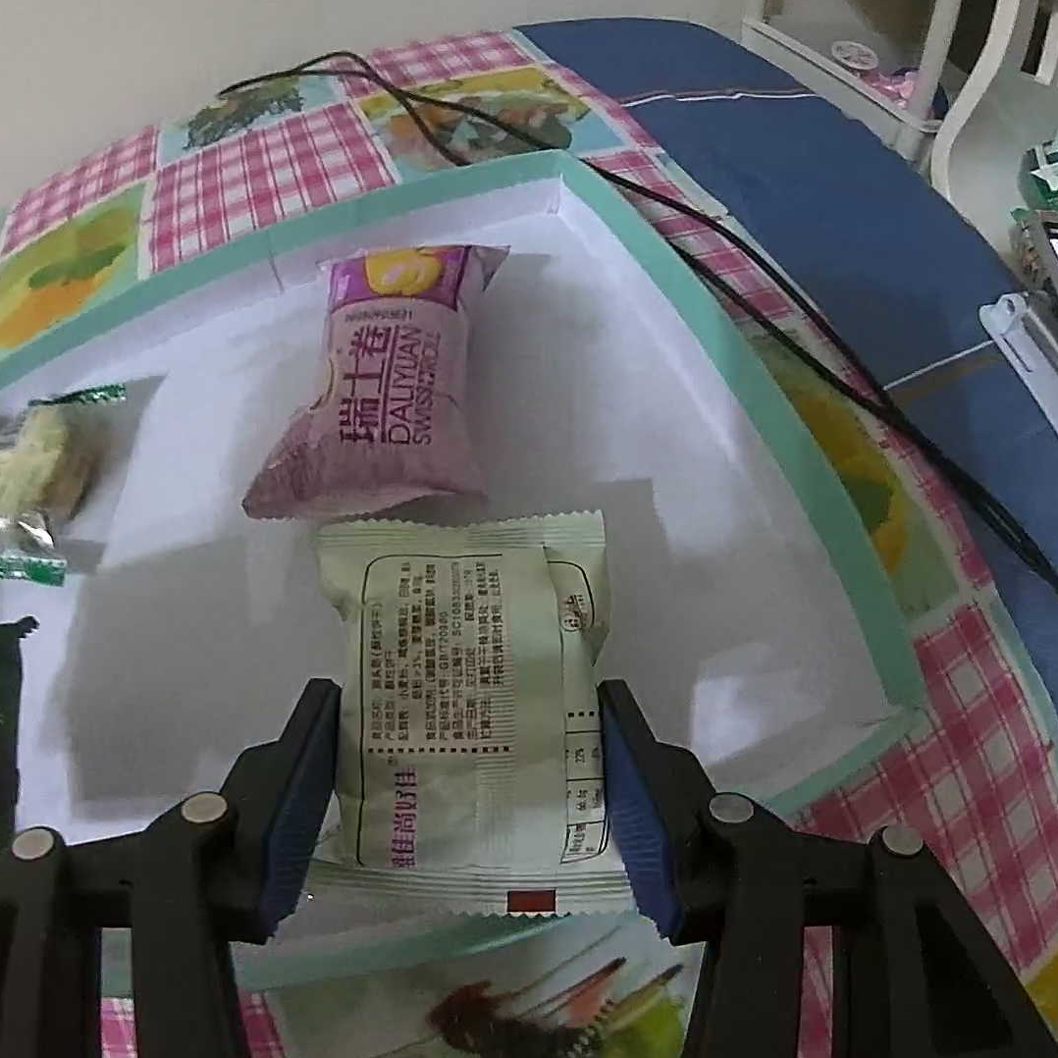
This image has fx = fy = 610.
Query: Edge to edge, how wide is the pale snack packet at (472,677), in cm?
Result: 4.7 cm
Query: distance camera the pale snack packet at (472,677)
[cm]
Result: 11.0 cm
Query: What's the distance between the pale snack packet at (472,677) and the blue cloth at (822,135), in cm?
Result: 37.5 cm
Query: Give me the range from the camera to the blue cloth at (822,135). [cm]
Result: 25.7 cm
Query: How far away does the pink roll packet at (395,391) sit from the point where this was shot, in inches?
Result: 5.7 in
